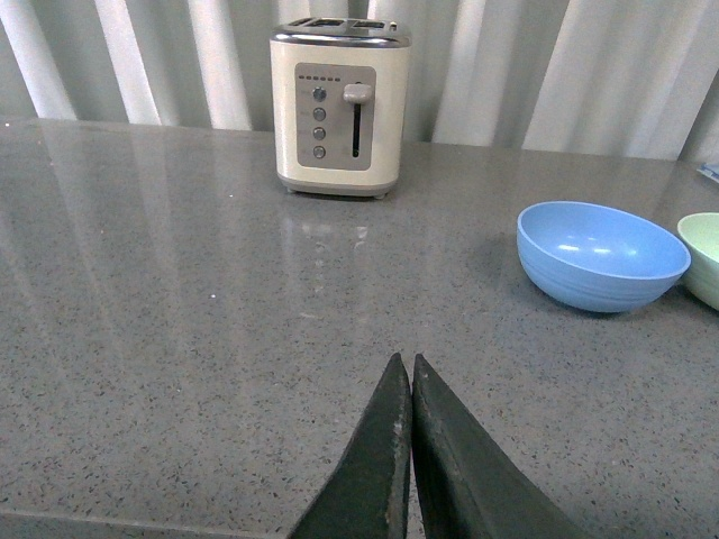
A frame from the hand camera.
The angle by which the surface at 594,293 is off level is 71 degrees.
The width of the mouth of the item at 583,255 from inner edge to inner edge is 13cm.
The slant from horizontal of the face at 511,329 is 0 degrees.
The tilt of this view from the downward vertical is 58 degrees.
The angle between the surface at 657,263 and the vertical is 20 degrees.
